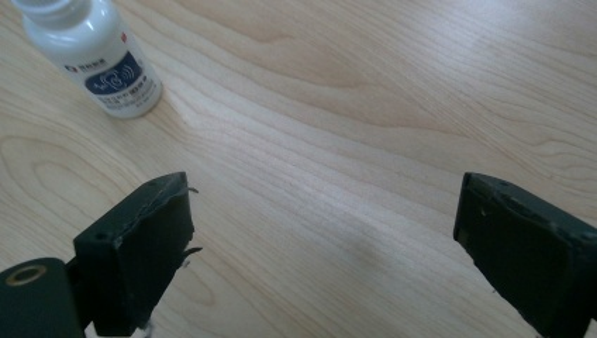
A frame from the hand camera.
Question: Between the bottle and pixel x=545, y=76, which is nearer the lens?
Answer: bottle

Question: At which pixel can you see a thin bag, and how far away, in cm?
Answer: Can't see any thin bag

